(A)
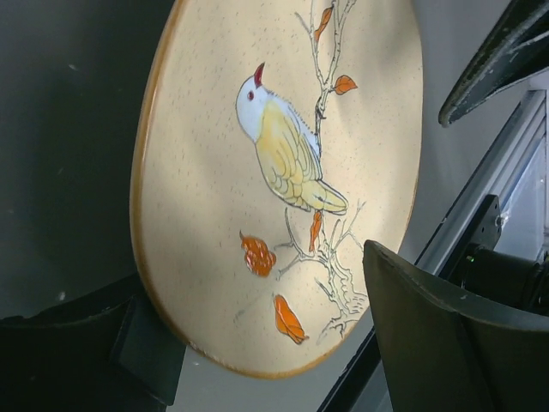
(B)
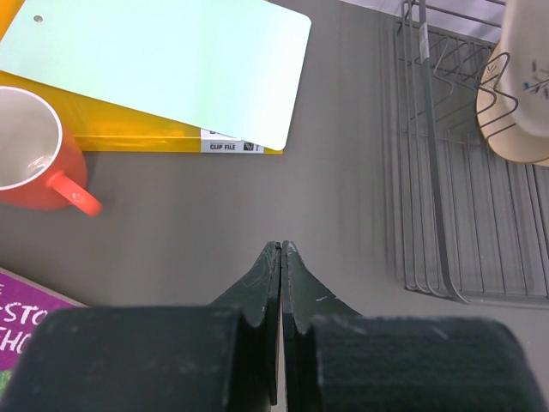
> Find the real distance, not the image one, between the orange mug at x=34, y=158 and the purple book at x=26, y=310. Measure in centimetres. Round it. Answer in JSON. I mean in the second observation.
{"result_cm": 14}
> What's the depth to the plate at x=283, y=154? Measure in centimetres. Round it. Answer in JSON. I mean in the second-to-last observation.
{"result_cm": 14}
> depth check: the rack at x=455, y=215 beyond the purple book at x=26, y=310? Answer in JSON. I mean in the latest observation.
{"result": true}
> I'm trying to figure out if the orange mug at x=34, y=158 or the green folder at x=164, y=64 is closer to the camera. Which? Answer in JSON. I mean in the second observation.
{"result": "orange mug"}
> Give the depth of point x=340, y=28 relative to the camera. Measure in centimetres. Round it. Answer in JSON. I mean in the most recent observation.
{"result_cm": 47}
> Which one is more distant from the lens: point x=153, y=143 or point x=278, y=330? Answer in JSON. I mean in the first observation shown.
{"result": "point x=278, y=330"}
